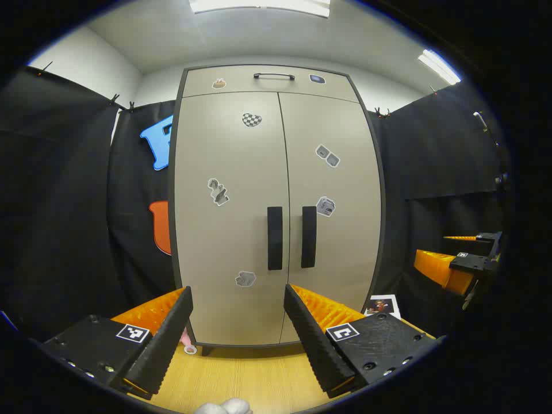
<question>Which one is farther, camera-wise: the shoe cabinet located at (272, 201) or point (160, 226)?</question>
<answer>point (160, 226)</answer>
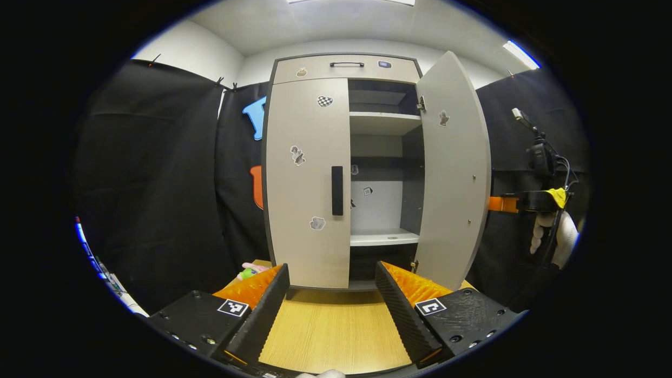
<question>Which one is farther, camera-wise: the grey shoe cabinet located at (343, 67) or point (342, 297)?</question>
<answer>point (342, 297)</answer>
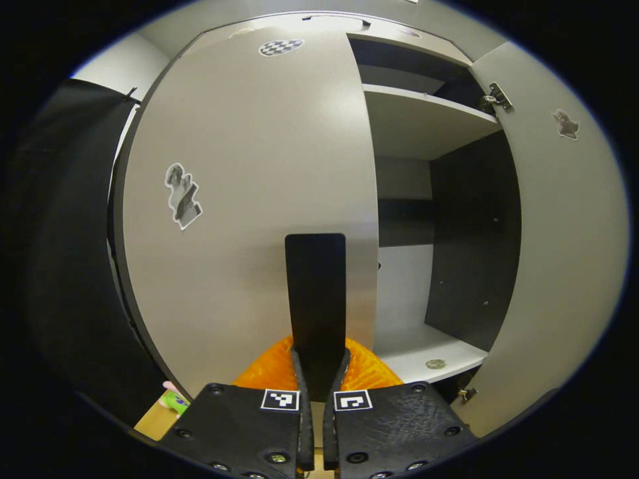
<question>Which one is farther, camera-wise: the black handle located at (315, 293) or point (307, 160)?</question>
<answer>point (307, 160)</answer>
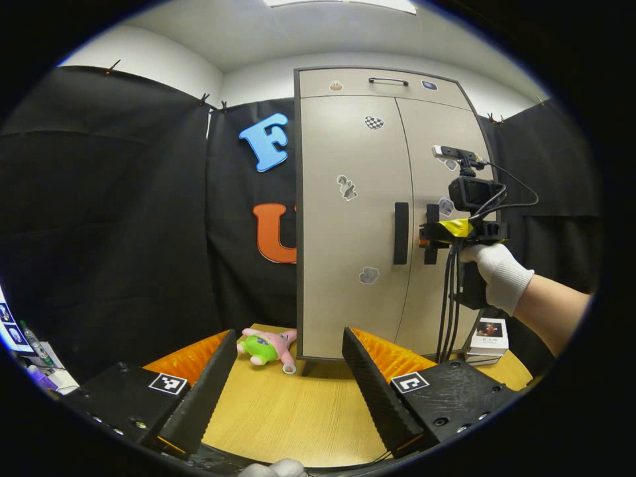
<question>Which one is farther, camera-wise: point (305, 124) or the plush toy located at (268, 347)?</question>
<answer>plush toy located at (268, 347)</answer>
